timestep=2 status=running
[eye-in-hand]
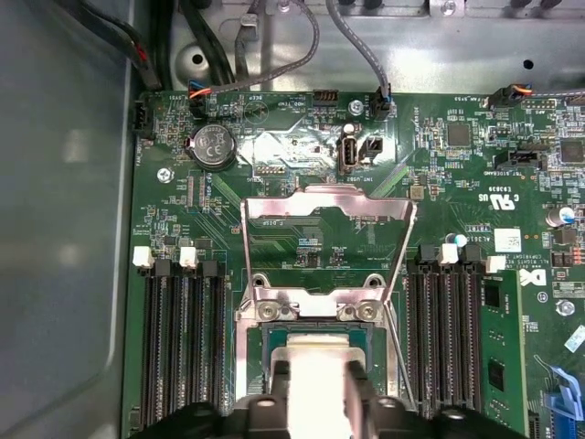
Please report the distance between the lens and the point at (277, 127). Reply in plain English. 18.1 cm or so.
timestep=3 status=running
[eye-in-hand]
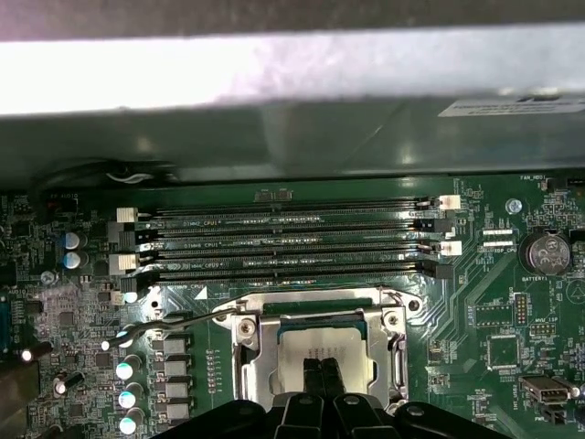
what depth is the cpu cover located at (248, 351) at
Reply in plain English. I'd estimate 17.4 cm.
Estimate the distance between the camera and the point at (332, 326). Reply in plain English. 16.9 cm from the camera.
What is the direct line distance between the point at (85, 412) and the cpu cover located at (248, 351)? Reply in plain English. Approximately 8.5 cm.
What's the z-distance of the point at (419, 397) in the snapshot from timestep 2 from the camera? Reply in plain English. Roughly 16.6 cm.
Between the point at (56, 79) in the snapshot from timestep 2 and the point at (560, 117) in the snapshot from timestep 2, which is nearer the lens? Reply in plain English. I'd say the point at (56, 79) in the snapshot from timestep 2.
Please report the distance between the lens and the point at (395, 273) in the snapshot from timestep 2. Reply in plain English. The camera is 16.5 cm from the point at (395, 273) in the snapshot from timestep 2.
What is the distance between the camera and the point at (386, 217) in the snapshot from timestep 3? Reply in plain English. Approximately 17.4 cm.
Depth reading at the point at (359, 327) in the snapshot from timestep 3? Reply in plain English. 17.1 cm.
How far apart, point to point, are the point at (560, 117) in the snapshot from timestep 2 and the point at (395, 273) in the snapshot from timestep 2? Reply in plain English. Straight line: 12.0 cm.
